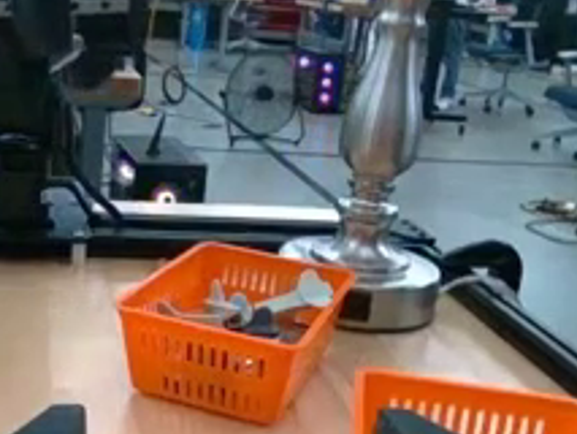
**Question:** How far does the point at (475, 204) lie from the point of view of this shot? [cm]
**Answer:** The depth is 393.7 cm.

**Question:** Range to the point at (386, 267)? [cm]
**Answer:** 66.8 cm or so.

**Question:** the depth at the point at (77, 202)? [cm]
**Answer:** Depth: 78.4 cm.

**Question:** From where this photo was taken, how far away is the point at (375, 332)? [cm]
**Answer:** Roughly 65.1 cm from the viewpoint.

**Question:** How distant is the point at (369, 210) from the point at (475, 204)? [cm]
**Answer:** 334.1 cm

